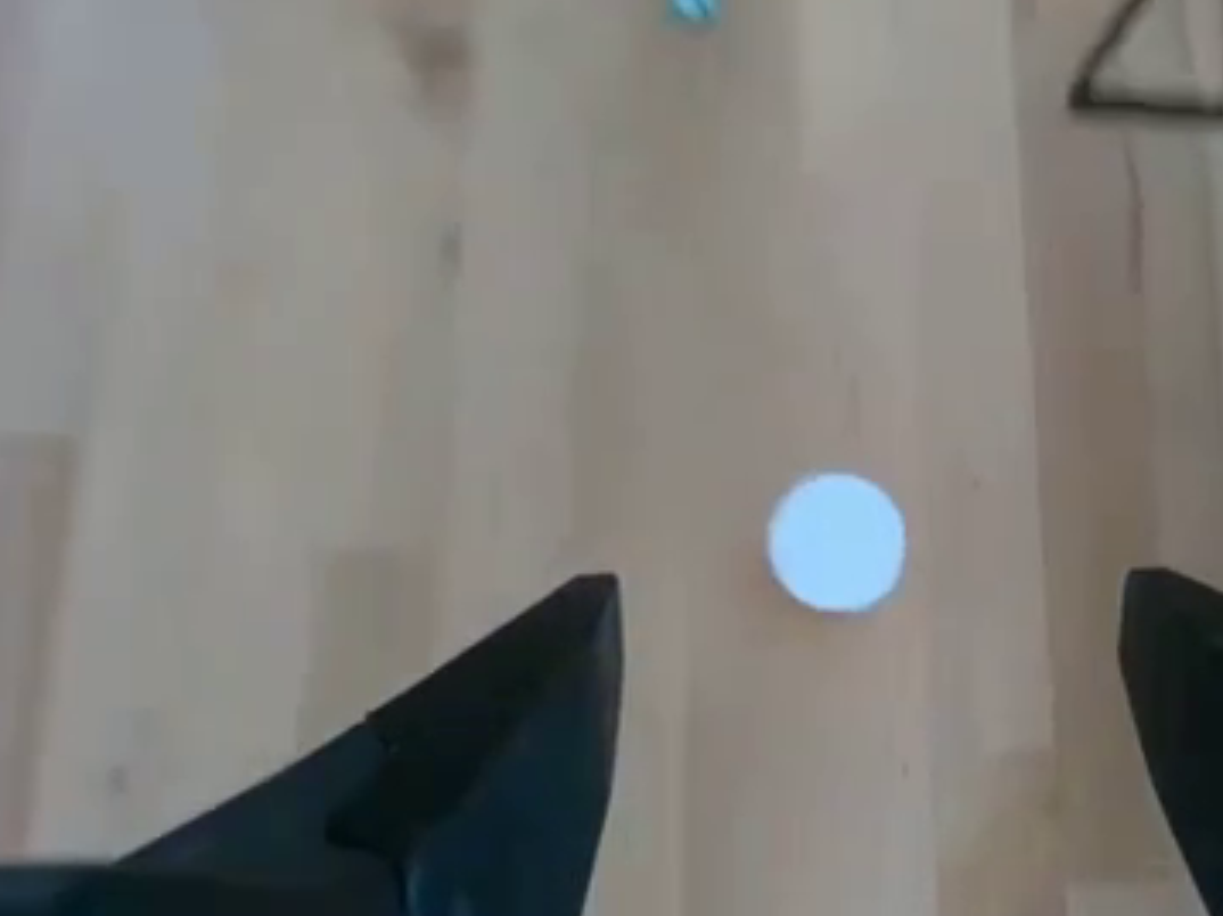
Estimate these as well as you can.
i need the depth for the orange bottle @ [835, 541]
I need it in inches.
14.6 in

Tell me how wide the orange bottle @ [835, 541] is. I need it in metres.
0.045 m

